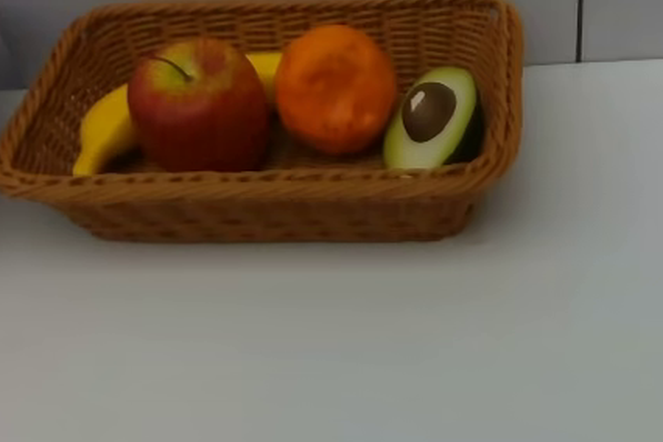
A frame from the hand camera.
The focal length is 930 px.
- length the tan basket at <270, 212> please
(Unit: millimeters) A rough figure will do. Write numbers in words.
- Two hundred ninety-three millimetres
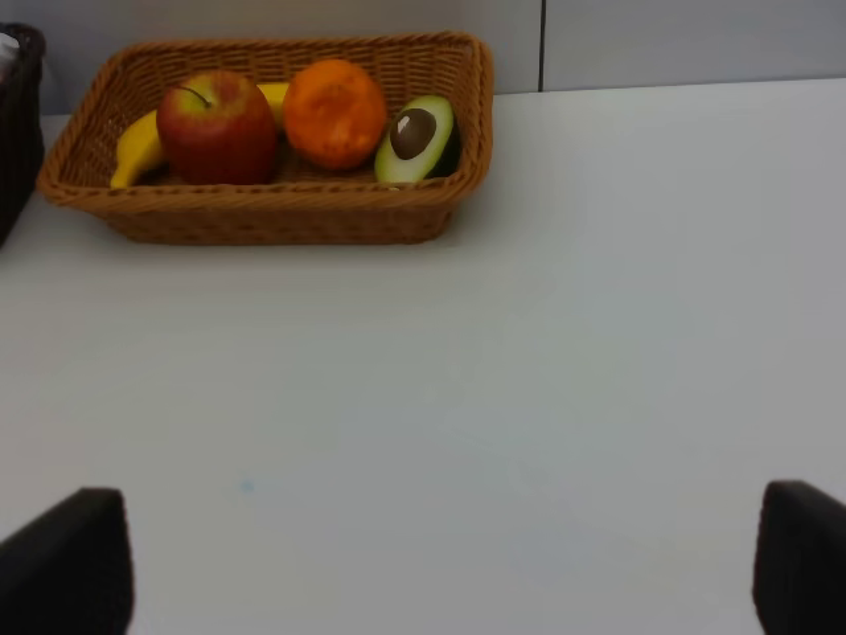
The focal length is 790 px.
- length the light basket at <266, 213> please
(Unit: millimeters) A rough figure will do. Write numbers in words.
- Two hundred ninety-three millimetres
